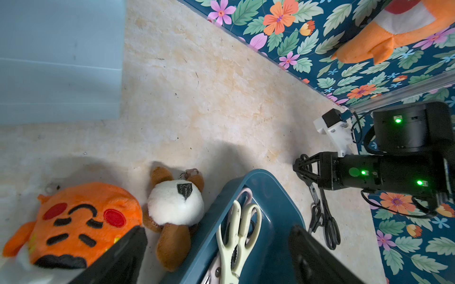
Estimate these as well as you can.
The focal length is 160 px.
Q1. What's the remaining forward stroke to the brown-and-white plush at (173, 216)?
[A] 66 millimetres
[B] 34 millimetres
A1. [A] 66 millimetres

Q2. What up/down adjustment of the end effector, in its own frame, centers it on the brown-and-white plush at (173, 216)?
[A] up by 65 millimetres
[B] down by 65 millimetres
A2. [B] down by 65 millimetres

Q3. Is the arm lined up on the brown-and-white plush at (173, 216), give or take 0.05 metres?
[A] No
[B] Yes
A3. [A] No

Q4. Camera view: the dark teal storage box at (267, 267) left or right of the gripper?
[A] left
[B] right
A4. [B] right

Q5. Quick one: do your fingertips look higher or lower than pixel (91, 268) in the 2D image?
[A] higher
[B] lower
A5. [A] higher

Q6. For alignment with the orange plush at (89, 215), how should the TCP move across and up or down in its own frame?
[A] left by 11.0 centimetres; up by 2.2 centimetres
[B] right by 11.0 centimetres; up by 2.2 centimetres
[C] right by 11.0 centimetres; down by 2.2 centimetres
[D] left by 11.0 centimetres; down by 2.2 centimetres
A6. [D] left by 11.0 centimetres; down by 2.2 centimetres

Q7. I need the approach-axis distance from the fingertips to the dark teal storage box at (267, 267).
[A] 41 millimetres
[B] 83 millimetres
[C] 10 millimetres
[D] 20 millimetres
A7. [B] 83 millimetres

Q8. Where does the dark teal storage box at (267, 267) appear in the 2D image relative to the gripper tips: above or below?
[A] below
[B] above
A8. [A] below

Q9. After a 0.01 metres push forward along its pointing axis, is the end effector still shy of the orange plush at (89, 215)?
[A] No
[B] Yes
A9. [B] Yes

